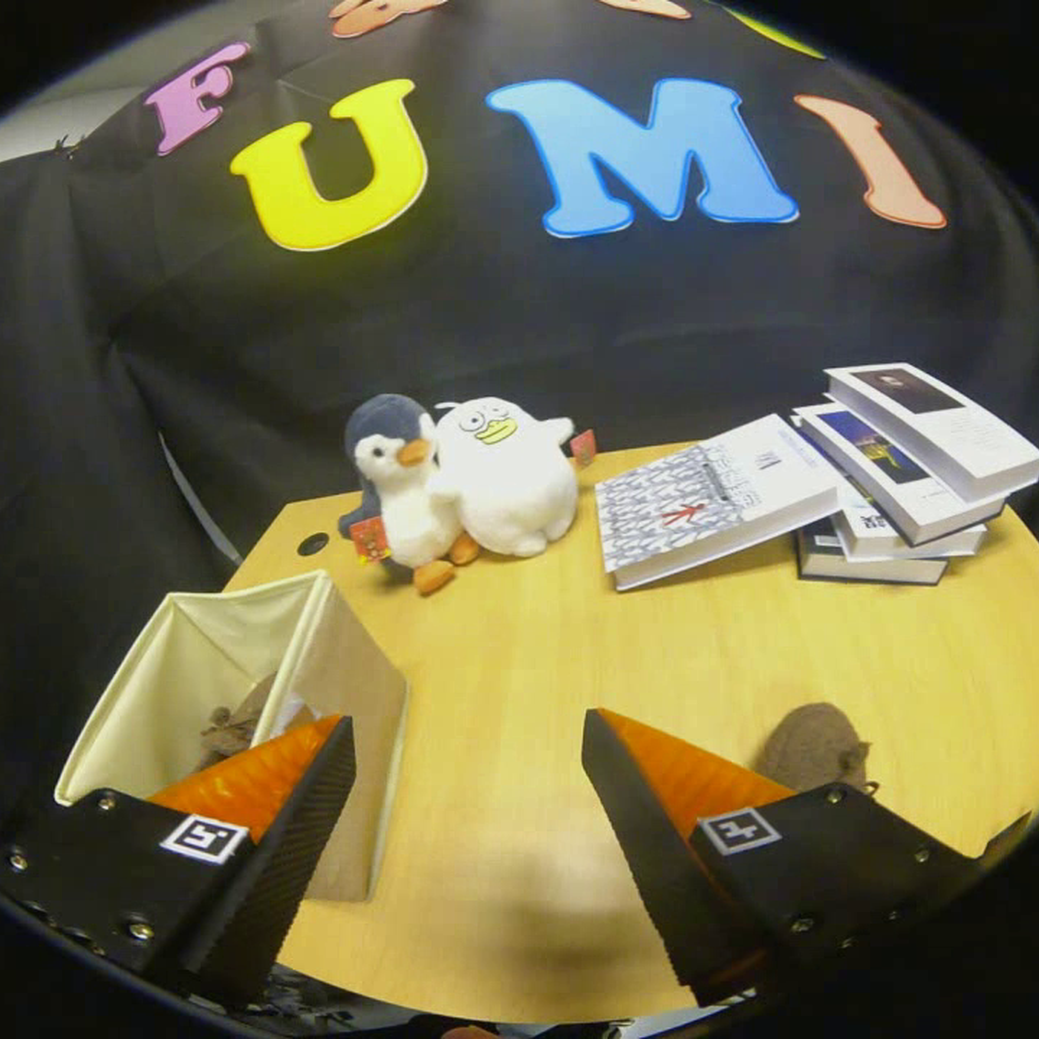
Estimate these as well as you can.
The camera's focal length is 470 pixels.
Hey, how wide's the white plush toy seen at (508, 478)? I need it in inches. Approximately 5.8 in.
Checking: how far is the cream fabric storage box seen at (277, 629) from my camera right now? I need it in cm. 38.0 cm.
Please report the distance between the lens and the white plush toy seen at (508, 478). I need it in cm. Depth: 48.2 cm.
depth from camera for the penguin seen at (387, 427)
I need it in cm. The camera is 46.1 cm from the penguin seen at (387, 427).
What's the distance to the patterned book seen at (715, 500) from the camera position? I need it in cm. The patterned book seen at (715, 500) sits about 41.4 cm away.
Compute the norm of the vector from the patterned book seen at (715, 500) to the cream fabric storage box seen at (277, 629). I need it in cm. I get 42.6 cm.
